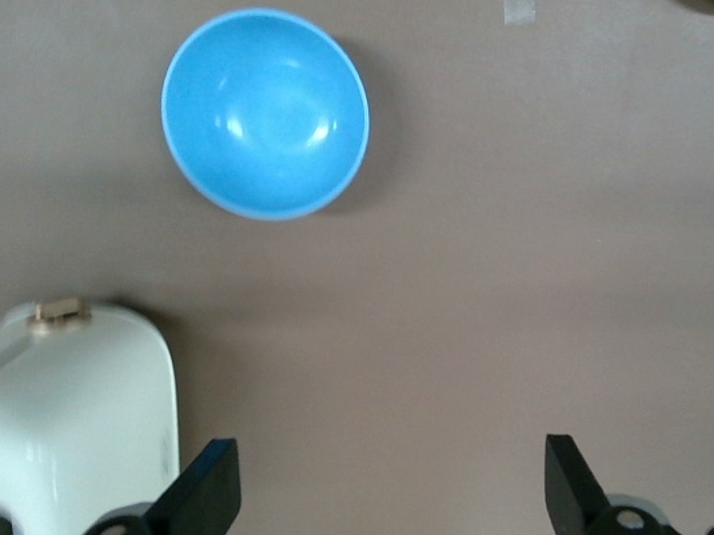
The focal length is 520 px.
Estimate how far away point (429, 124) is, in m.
0.41
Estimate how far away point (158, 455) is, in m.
0.41
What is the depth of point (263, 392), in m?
0.45
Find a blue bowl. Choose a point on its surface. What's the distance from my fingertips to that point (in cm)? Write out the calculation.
Where the fingertips would meet: pixel (394, 446), depth ≈ 16.4 cm
Blue bowl: pixel (267, 112), depth ≈ 38.5 cm
Forward = object depth - fingertip depth = 38.5 - 16.4 = 22.1 cm
Right of the fingertips ≈ -10.9 cm
Down from the fingertips ≈ -16.6 cm
Total distance = √(forward² + right² + down²) = √(22.1² + (-10.9)² + (-16.6)²) = 29.7 cm
